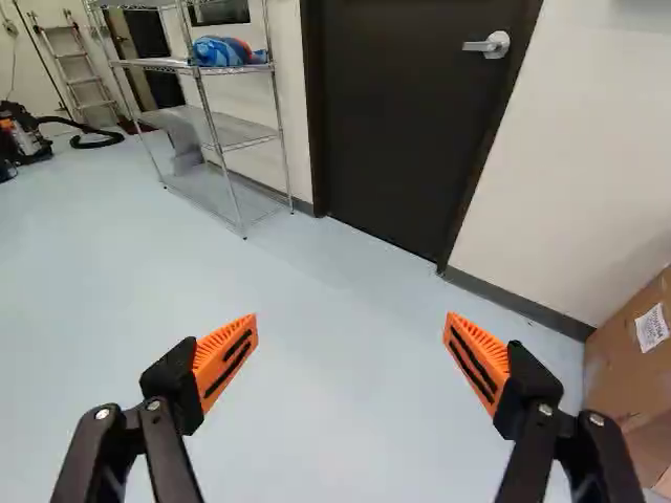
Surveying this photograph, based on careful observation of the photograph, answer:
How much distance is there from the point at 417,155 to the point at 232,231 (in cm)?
125.5

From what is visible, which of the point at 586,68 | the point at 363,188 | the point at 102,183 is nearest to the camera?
the point at 586,68

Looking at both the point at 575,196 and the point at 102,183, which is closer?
the point at 575,196

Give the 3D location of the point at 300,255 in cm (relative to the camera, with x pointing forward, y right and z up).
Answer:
(150.8, -26.7, 4.8)

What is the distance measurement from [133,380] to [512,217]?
1631mm

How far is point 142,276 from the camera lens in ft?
4.432

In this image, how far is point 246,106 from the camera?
1644 mm

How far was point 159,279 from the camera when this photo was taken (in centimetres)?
133.4

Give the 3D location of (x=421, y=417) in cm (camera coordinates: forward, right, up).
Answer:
(86.6, 27.1, -54.0)

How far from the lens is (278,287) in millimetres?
1305

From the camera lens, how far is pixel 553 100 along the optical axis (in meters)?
0.783

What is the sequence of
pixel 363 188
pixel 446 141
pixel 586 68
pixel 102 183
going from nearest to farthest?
1. pixel 586 68
2. pixel 446 141
3. pixel 363 188
4. pixel 102 183

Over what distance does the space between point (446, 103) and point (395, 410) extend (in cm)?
121.2

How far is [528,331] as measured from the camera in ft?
3.721

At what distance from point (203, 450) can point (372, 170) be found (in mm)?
1415

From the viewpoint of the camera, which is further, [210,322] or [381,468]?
[210,322]

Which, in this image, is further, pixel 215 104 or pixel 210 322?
pixel 215 104

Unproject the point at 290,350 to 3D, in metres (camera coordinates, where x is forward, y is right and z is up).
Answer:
(1.044, -0.224, -0.367)

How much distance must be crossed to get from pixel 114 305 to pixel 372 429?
1.318m

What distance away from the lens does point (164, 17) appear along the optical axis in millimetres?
1544

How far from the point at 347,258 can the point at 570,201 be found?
1021 millimetres

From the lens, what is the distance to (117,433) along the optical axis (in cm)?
9.7

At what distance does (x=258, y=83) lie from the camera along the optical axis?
57.98 inches
